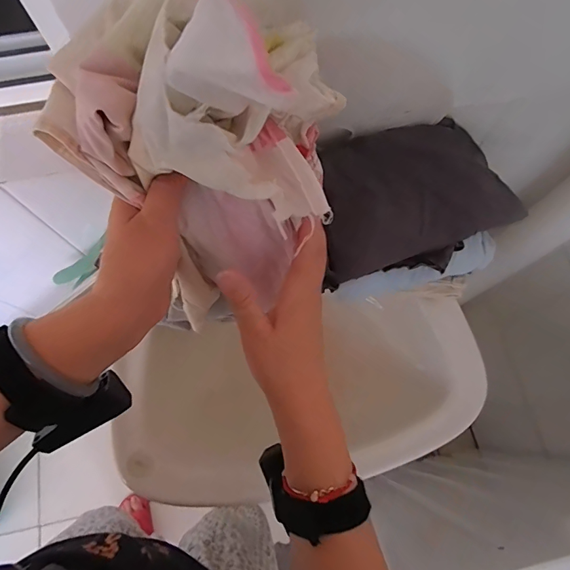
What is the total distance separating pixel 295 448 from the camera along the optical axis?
280 mm

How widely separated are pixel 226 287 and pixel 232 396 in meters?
0.284

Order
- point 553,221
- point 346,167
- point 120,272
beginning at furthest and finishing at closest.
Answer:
point 553,221, point 346,167, point 120,272

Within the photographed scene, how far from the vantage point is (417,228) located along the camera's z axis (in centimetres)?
43.1

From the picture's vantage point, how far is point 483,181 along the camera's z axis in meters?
0.454

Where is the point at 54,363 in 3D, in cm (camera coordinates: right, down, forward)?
(-14.9, 5.1, 25.4)

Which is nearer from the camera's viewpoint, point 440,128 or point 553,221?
point 440,128

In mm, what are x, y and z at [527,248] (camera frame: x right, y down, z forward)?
(415, -62, 671)

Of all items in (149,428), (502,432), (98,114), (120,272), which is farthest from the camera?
(502,432)

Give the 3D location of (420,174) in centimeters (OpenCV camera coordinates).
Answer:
(15.0, -12.2, 43.4)

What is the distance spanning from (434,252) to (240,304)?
0.283 meters

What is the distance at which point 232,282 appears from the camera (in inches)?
10.47

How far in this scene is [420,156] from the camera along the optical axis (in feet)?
1.430

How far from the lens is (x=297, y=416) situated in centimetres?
28.1

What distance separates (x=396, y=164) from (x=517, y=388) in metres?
0.857

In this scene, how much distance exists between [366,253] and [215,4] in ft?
1.043

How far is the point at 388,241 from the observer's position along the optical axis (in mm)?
434

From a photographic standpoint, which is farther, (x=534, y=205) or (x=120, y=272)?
(x=534, y=205)

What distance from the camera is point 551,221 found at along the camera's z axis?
60.8cm

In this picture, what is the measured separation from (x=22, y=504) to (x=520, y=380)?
1.345 metres

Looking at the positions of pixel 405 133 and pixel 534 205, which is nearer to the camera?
pixel 405 133

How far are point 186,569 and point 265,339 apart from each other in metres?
0.279

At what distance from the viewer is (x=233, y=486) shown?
0.469 metres
